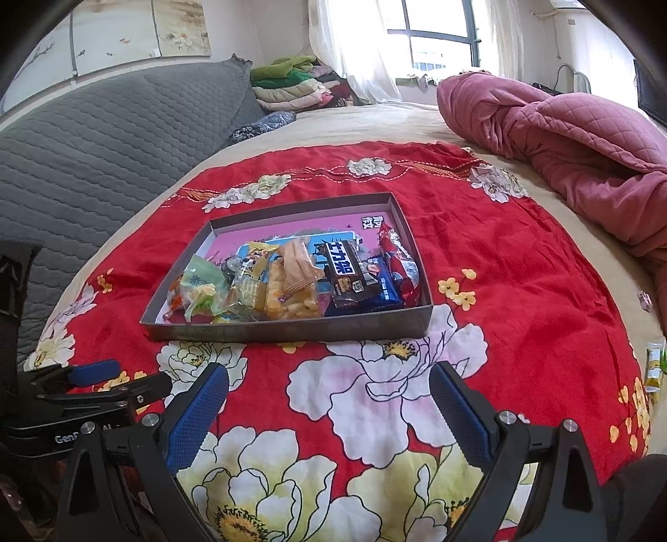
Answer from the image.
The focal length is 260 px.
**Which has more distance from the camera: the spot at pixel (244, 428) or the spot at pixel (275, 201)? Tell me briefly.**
That would be the spot at pixel (275, 201).

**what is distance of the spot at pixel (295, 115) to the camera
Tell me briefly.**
I'd say 124.2 cm.

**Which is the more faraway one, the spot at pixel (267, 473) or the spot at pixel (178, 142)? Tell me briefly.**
The spot at pixel (178, 142) is further away.

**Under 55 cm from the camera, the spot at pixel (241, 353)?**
yes

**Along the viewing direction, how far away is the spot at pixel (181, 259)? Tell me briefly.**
Roughly 31.5 cm.

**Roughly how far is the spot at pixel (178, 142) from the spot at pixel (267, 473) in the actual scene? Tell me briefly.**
roughly 114.9 cm

